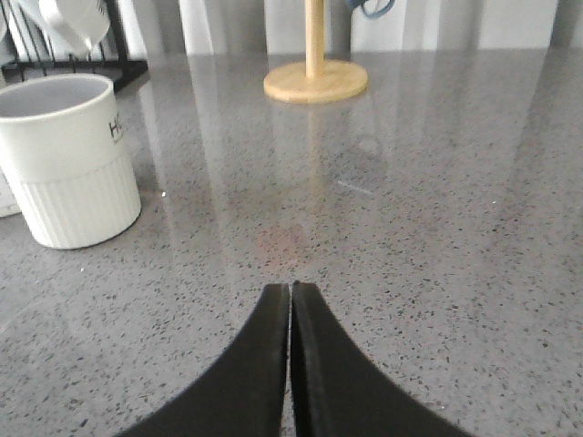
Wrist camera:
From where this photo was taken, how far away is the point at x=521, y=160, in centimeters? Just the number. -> 36.5
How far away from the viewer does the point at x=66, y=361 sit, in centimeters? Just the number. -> 21.4
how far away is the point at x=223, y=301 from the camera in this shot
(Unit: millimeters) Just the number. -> 240
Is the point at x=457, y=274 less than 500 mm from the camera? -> Yes.
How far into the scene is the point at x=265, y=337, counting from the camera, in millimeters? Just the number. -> 86
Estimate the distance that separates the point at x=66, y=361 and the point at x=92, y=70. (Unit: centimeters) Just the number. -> 53.3
